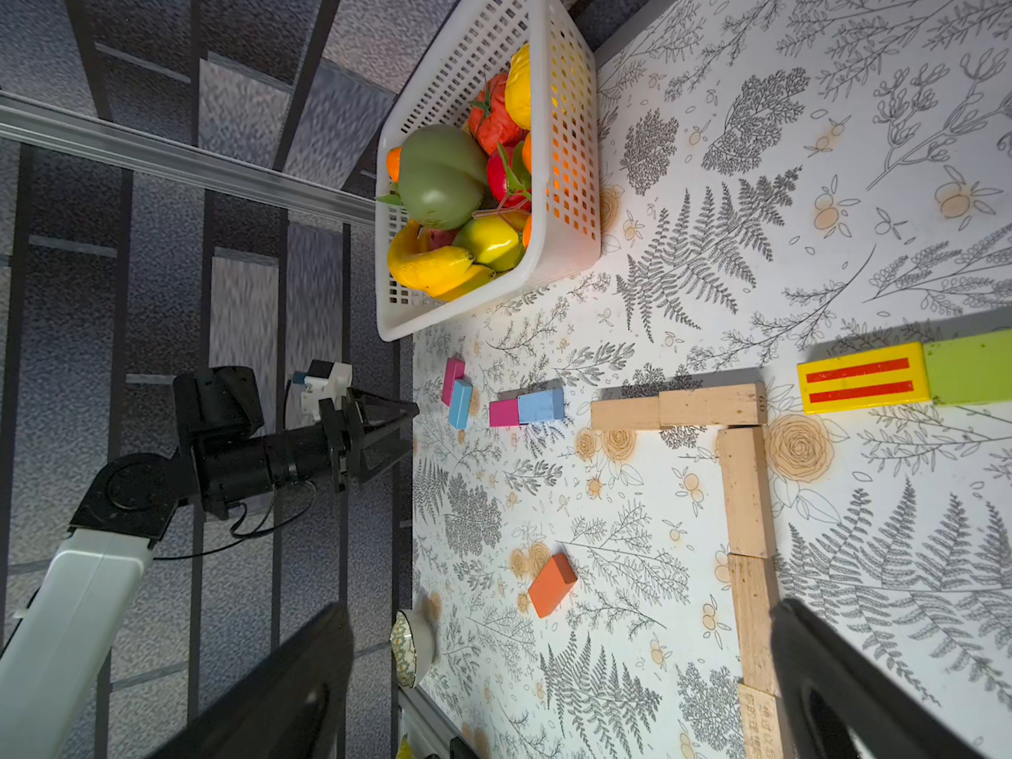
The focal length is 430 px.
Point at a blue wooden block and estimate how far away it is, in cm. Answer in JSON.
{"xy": [460, 399], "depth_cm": 57.7}
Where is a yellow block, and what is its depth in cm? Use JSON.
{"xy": [874, 377], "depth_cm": 22.4}
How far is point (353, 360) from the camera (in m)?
0.739
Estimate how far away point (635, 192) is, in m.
0.367
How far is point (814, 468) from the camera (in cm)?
25.7
